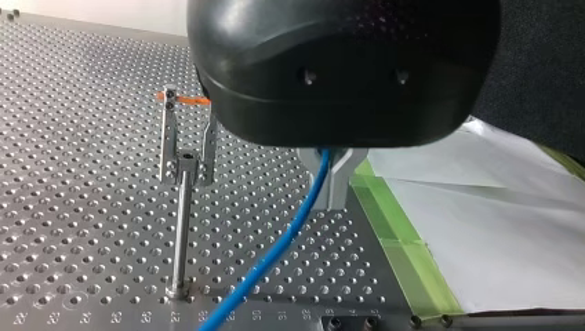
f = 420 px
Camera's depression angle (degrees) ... 31
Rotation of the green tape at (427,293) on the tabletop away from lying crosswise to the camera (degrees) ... 80
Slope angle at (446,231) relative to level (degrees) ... 2
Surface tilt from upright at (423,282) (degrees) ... 89
